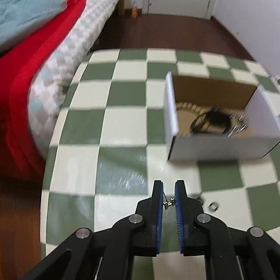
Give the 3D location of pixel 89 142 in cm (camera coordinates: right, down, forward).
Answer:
(-8.2, 0.5, 26.9)

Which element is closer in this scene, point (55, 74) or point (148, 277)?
point (148, 277)

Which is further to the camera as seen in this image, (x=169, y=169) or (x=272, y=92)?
(x=272, y=92)

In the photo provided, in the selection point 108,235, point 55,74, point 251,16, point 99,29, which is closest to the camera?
point 108,235

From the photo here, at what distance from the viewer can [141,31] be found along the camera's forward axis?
1443 mm

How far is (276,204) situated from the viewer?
7.85 inches

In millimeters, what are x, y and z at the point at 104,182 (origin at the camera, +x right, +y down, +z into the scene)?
(-52, 59, 235)

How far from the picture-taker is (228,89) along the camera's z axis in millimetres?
268

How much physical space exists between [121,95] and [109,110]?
4.4 centimetres

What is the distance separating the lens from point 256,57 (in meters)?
1.076

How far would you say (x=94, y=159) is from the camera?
25.4 centimetres

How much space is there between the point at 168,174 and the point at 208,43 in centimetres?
158.8

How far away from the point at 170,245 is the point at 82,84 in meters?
0.341

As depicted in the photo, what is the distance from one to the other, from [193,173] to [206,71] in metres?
0.266

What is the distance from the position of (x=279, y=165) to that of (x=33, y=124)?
50.6 centimetres

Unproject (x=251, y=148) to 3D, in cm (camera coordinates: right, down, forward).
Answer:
(16.7, 1.4, 21.8)

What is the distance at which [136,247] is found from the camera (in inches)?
2.40

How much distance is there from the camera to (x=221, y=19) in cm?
152.7

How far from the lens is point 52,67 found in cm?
36.7

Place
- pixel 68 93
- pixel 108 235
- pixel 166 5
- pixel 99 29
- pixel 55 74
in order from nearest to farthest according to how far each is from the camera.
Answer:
pixel 108 235 < pixel 68 93 < pixel 55 74 < pixel 99 29 < pixel 166 5

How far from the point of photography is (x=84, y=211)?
0.212 meters

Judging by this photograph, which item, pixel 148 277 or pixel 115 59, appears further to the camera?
pixel 115 59

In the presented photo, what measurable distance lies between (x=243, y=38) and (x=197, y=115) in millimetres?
1557
